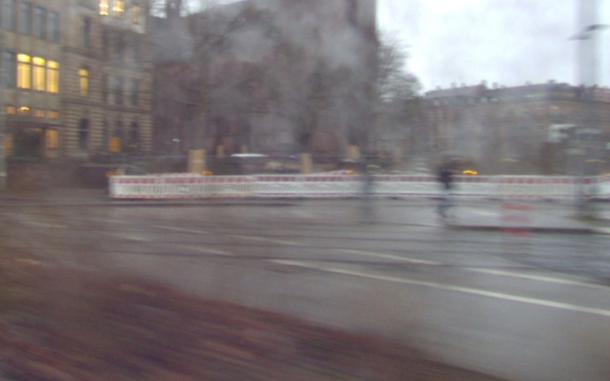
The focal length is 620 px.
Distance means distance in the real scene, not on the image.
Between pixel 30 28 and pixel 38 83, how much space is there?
14.8ft

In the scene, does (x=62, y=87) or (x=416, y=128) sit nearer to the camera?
(x=62, y=87)

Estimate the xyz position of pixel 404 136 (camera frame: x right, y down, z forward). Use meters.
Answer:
(11.88, -6.53, 79.06)

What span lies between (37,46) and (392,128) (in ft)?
154

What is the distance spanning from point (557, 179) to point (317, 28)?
19638mm

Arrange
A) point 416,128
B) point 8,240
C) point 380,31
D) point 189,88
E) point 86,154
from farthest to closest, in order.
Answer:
point 416,128 > point 86,154 > point 380,31 > point 189,88 > point 8,240

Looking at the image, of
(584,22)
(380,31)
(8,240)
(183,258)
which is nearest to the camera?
(8,240)

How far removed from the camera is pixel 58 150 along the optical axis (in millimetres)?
52055

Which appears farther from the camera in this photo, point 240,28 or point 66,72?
point 66,72

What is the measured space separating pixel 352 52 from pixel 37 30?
2655 centimetres

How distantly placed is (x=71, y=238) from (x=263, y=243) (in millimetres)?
4030

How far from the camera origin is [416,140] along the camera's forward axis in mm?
78870

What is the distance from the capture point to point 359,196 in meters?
29.1

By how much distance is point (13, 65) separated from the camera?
46.6m

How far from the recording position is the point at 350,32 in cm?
4619

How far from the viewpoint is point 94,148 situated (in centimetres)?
5601

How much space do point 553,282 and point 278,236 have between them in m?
19.1

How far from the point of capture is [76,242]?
38.9ft

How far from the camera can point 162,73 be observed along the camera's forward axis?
3606 centimetres

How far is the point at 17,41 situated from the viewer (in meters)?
46.6

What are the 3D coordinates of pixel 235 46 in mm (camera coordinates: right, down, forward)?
(-4407, -8902, 38741)

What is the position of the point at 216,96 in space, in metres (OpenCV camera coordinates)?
(-6.77, -6.96, 46.48)

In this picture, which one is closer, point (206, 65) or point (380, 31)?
point (206, 65)
